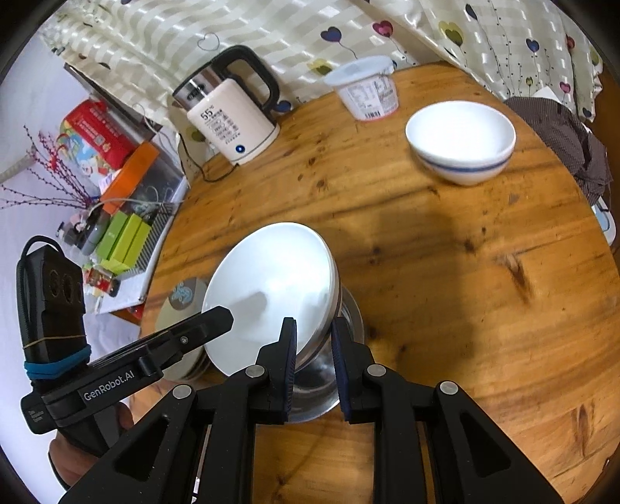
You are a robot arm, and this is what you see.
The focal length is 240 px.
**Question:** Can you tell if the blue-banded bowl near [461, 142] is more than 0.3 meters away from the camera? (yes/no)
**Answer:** No

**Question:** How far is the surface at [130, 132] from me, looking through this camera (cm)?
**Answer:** Approx. 56.4 centimeters

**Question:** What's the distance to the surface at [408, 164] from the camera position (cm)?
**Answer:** Approx. 25.1 centimeters

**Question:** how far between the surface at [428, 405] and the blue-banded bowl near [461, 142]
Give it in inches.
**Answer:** Approx. 10.0 inches

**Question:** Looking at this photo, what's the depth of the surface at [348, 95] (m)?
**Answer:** Approx. 0.295 meters

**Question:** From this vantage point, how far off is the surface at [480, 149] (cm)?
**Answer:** Approx. 18.1 centimeters

